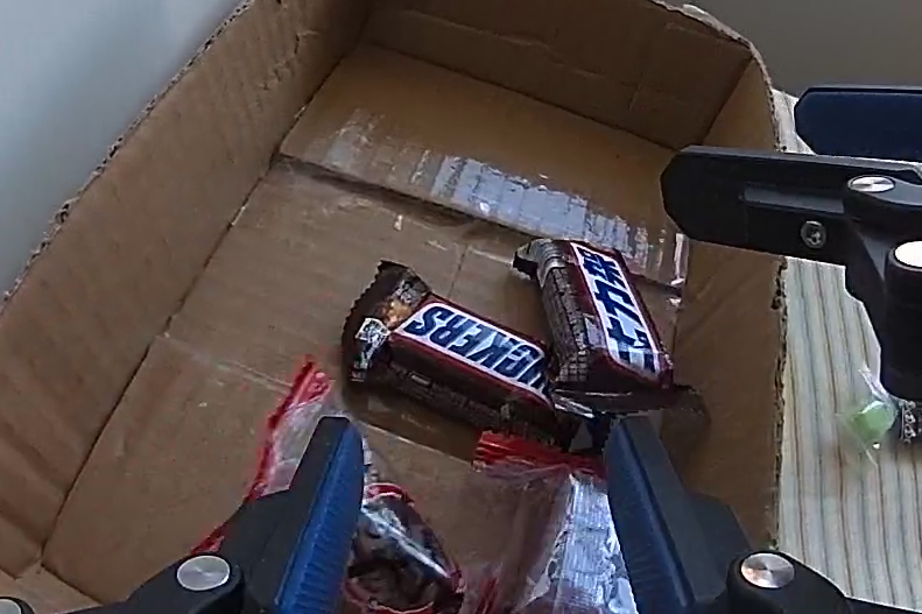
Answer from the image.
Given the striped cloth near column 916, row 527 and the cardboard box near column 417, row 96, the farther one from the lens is the cardboard box.
